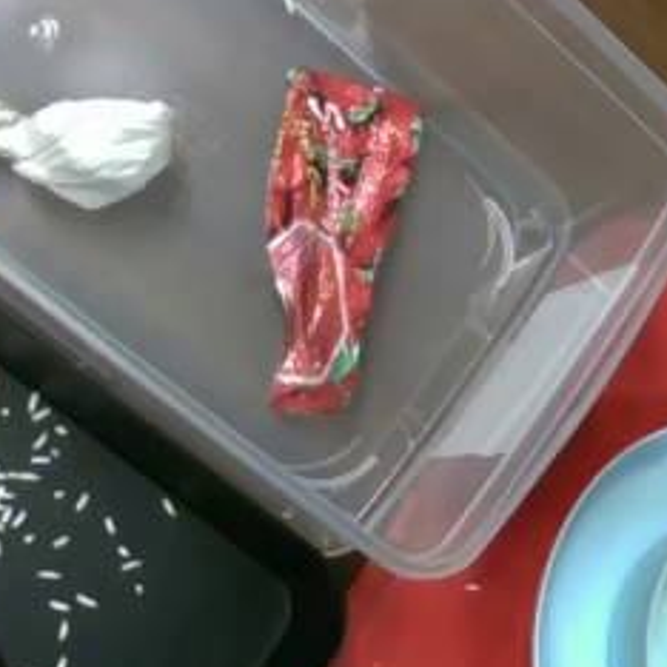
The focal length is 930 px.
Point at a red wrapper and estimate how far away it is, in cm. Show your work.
Position in the image: (346, 146)
Edges: (270, 235), (379, 257)
Apparent size = √((379 − 270)² + (257 − 235)²) = 111 px
Real size ≈ 4.1 cm
Depth = focal length × real size ÷ apparent size = 930 × 4.1 ÷ 111 = 34.4 cm
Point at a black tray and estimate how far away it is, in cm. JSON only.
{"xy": [226, 634], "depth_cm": 31.9}
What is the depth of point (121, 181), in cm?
31.2
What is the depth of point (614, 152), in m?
0.343
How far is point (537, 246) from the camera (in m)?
0.395
